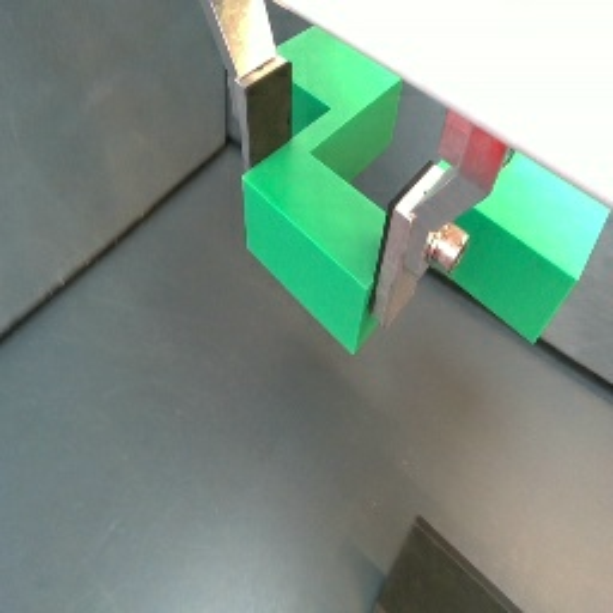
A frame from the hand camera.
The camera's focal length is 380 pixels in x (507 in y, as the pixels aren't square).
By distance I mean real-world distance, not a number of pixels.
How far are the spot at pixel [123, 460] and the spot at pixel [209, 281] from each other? 5 inches
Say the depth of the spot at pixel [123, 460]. 9 inches
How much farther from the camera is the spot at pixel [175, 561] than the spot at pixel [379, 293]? 3 inches
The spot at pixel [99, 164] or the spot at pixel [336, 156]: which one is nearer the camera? the spot at pixel [336, 156]
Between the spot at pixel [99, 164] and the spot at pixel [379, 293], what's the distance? 11 inches
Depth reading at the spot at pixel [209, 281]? 12 inches
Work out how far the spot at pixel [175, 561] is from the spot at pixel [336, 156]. 7 inches
